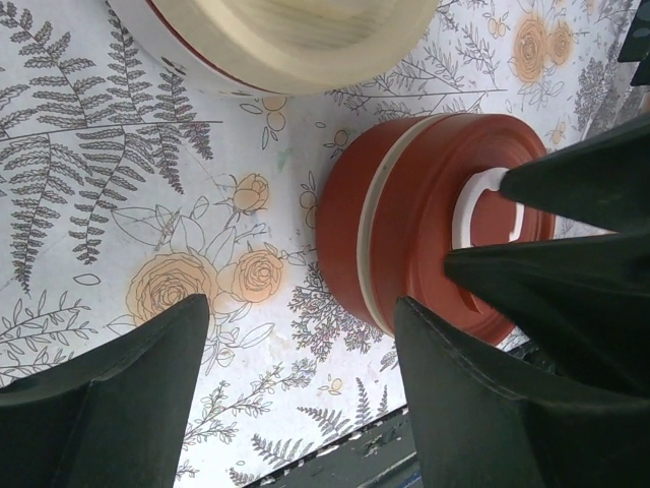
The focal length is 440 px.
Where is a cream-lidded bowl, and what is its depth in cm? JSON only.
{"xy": [250, 48], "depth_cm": 11.8}
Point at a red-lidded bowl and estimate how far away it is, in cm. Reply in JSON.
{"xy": [390, 219], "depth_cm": 17.6}
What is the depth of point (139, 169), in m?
0.17
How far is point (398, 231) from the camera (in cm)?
17.3
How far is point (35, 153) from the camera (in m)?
0.15
